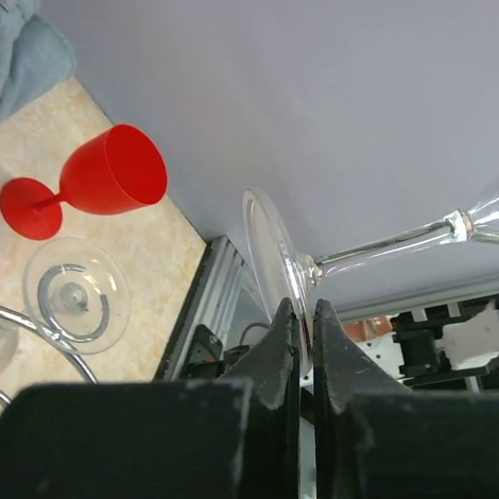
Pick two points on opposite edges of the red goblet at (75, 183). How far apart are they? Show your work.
Actual size ~ 18.4 cm
Edges: (0, 208), (161, 156)
Size in the image = sqrt((161 - 0)**2 + (208 - 156)**2) = 169 px
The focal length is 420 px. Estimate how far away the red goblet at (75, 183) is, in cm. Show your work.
Distance from the camera = focal length * actual size / size in the image = 420 * 18.4 / 169 = 45.7 cm
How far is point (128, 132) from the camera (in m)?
0.417
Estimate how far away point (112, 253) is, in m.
0.573
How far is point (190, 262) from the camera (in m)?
0.733
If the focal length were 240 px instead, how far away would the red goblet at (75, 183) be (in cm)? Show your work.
Distance from the camera = focal length * actual size / size in the image = 240 * 18.4 / 169 = 26.1 cm
